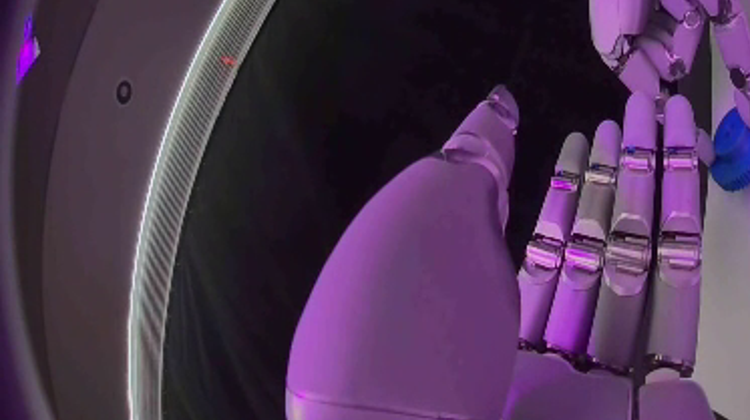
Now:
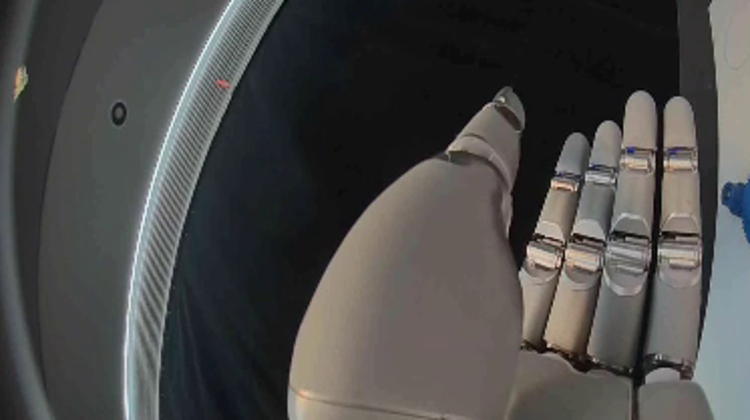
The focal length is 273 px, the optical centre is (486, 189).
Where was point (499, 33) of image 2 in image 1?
[504, 15]
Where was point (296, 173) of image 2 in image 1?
[301, 149]
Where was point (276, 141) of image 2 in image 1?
[281, 117]
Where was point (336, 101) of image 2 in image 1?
[342, 78]
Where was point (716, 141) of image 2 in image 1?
[708, 126]
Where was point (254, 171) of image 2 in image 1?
[258, 147]
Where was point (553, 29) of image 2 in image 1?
[557, 13]
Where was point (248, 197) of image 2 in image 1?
[252, 173]
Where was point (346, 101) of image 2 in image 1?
[352, 78]
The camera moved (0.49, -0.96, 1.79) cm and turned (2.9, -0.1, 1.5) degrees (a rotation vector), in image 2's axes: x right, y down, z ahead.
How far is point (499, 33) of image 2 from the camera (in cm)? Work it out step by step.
Same point in image 1: (504, 15)
Lens distortion: too large to triangulate
Depth ≈ 69.9 cm
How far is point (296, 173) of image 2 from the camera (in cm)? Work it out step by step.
Same point in image 1: (301, 149)
Lens distortion: too large to triangulate
Depth ≈ 68.4 cm
